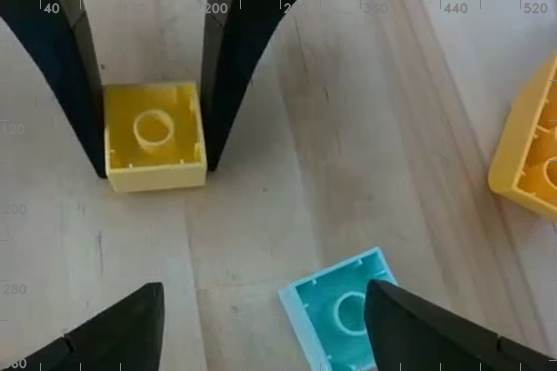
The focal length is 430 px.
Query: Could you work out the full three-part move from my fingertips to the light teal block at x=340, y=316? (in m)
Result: 0.024m to the right, 0.016m down and 0.017m forward
